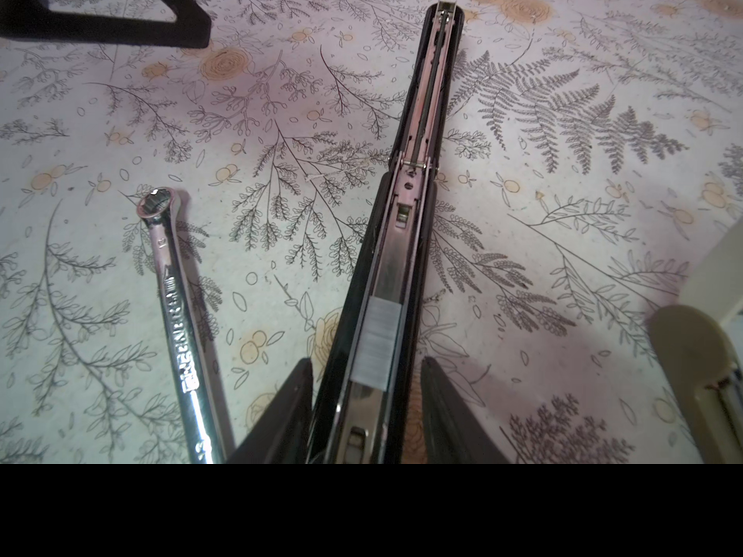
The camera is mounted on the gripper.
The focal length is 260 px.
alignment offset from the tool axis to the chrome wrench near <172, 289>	0.090 m left, 0.007 m up
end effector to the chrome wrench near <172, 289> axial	0.036 m
